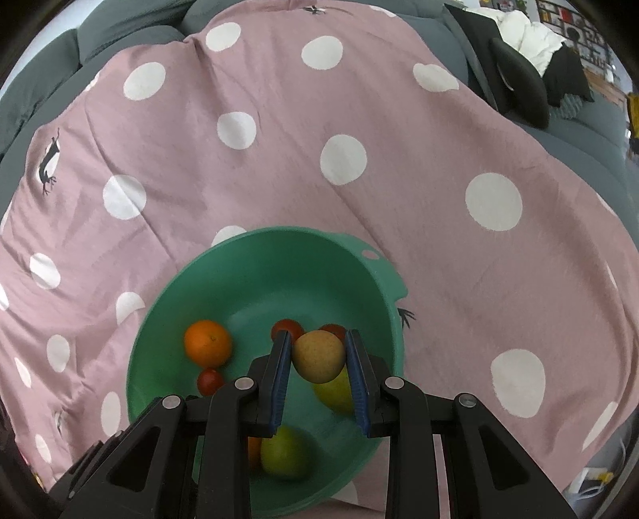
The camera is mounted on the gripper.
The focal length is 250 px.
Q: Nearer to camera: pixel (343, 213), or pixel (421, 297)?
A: Pixel (421, 297)
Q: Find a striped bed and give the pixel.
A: Not in this picture
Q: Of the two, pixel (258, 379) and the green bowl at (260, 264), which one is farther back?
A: The green bowl at (260, 264)
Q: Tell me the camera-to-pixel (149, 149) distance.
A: 9.7 in
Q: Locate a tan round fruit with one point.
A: (318, 356)
